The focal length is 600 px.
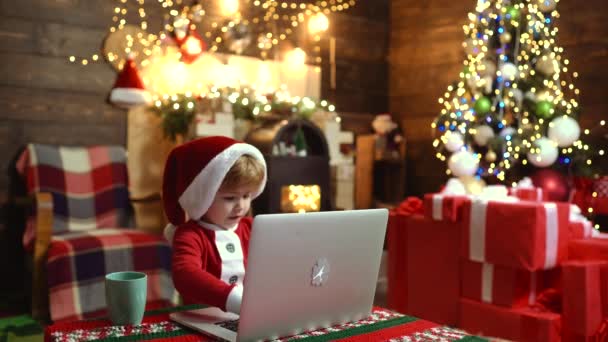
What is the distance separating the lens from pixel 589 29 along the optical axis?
3.69 m

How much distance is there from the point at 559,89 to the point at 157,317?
2.88 meters

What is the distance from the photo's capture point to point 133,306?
1.16 metres

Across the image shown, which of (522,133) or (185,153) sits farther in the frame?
(522,133)

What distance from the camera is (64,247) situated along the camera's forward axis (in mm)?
2762

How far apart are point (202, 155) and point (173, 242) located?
0.21 meters

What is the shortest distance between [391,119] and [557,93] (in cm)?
170

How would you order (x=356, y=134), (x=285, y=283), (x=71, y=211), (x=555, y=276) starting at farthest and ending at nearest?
1. (x=356, y=134)
2. (x=71, y=211)
3. (x=555, y=276)
4. (x=285, y=283)

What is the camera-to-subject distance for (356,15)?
4.79 meters

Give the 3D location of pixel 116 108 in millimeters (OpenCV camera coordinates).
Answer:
(-1145, -382, 3691)

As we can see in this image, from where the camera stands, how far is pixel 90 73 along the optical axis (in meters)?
3.59

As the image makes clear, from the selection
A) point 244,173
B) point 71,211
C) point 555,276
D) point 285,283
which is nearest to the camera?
point 285,283

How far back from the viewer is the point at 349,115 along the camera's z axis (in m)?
4.73

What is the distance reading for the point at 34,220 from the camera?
119 inches

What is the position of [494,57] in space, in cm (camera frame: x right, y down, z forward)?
(110, -66, 350)

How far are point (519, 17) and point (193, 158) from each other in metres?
2.63

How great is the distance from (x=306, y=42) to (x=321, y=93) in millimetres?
400

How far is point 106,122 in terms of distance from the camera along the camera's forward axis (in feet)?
12.1

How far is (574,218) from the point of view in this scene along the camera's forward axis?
2.73m

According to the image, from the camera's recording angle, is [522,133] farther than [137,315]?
Yes

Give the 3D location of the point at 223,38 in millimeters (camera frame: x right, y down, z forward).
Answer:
(-547, -901, 4109)

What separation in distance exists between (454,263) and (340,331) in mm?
1673

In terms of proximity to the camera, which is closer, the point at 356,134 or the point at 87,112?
the point at 87,112
